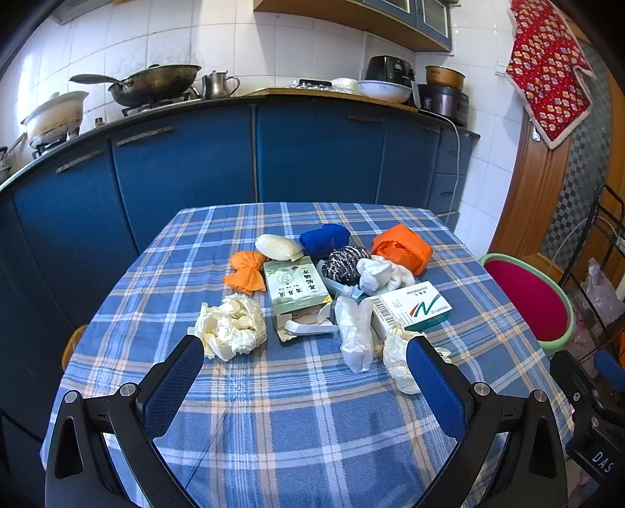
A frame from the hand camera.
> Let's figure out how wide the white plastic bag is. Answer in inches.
approximately 1 inch
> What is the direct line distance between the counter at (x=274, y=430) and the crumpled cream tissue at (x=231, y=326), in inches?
approximately 4 inches
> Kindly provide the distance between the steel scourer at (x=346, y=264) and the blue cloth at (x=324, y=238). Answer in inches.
approximately 2 inches
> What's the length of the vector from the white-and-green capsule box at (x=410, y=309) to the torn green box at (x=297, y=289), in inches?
approximately 5 inches
